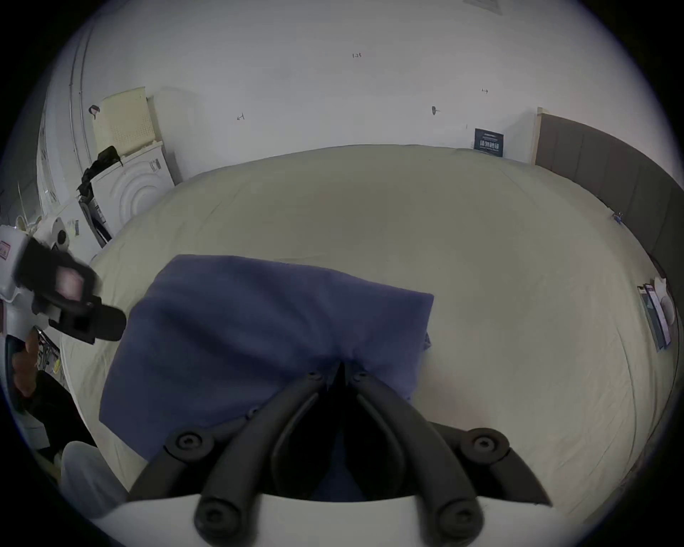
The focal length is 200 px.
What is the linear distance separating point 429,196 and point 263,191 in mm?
324

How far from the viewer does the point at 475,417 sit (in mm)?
87

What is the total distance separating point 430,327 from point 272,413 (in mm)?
121

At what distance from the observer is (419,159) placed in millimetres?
481

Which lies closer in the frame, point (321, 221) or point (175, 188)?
point (321, 221)

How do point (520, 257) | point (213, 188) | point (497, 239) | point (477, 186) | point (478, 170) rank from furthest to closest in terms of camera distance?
point (213, 188), point (478, 170), point (477, 186), point (497, 239), point (520, 257)

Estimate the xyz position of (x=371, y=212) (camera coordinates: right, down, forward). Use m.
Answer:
(0.039, -0.083, 0.259)

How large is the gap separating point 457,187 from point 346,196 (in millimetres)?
211

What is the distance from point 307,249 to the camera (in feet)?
0.701

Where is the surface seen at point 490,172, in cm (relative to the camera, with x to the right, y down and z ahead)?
(38.8, -26.4, 39.2)

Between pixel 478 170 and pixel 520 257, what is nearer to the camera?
pixel 520 257

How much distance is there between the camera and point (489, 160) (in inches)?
19.84

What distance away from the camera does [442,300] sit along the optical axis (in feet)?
0.496

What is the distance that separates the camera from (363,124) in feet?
2.555

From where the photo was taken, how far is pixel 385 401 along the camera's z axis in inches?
2.58

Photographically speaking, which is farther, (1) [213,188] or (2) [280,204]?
(1) [213,188]

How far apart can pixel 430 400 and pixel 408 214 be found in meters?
0.215

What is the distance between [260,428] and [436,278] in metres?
0.167

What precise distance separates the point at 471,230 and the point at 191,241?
408mm

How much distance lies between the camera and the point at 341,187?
1.116ft

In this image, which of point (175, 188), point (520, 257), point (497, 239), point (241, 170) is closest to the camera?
point (520, 257)

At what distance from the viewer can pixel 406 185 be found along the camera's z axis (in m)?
0.324

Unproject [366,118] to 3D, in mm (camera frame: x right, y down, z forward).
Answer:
(111, -723, 754)
